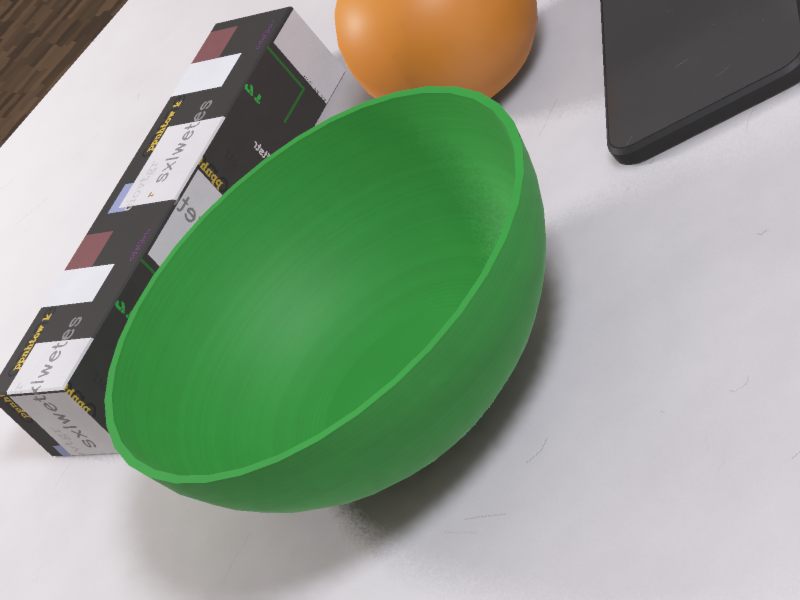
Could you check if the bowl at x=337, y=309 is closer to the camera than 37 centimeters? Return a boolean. false
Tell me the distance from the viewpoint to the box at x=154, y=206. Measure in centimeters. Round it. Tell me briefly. Roughly 93 centimeters.
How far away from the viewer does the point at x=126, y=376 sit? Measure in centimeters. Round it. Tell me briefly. Close to 82 centimeters.
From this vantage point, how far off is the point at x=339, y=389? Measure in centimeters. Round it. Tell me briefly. The depth is 83 centimeters.
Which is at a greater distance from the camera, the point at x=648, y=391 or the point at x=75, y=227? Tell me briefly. The point at x=75, y=227 is the farther one.
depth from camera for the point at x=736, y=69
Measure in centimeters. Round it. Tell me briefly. 81 centimeters.
